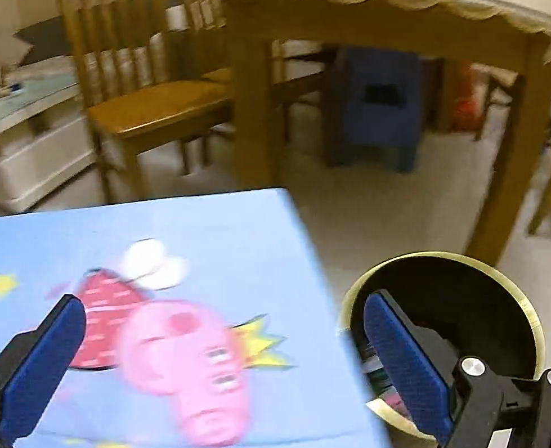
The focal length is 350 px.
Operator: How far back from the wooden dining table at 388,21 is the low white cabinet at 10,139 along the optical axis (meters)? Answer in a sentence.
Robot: Measured from the camera, the low white cabinet at 10,139 sits behind the wooden dining table at 388,21 by 0.450 m.
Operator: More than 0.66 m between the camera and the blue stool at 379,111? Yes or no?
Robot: yes
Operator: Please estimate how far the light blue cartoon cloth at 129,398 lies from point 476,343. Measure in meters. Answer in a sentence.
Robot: The direct distance between the light blue cartoon cloth at 129,398 and point 476,343 works out to 0.418 m.
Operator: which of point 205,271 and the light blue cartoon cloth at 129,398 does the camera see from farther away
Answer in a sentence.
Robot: Of point 205,271 and the light blue cartoon cloth at 129,398, the one farther from the camera is point 205,271.
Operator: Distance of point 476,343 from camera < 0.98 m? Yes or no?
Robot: yes
